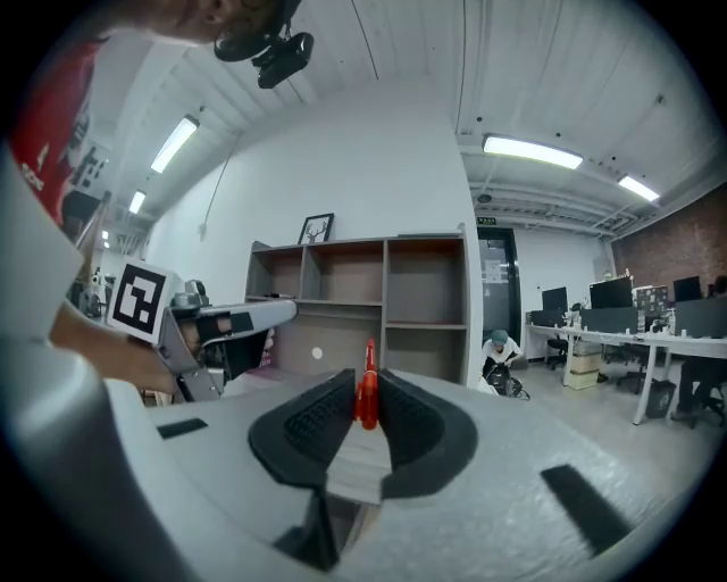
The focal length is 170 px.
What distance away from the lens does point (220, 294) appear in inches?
37.82

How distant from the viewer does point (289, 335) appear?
2.445 ft

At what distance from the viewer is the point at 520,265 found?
2.661 metres

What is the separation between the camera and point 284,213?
2.869ft

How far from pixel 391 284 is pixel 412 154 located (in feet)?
2.205

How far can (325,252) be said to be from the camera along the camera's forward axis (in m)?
0.701

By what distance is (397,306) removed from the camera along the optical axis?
641mm

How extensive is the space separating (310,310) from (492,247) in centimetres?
372.9

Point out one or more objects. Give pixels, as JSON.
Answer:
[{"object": "red pen", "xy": [367, 391]}]

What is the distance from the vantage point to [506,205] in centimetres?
241.1

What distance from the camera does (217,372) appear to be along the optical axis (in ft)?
0.445

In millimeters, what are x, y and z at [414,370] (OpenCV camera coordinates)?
(181, 311, 591)

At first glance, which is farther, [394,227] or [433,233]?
[394,227]

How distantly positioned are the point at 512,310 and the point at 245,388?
13.125 feet

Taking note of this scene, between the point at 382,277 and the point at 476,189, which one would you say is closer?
the point at 382,277

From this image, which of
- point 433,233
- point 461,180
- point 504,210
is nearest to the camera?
point 433,233

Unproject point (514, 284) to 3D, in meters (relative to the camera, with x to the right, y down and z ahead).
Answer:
(2.937, -0.040, 2.772)

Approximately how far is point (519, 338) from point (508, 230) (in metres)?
2.190
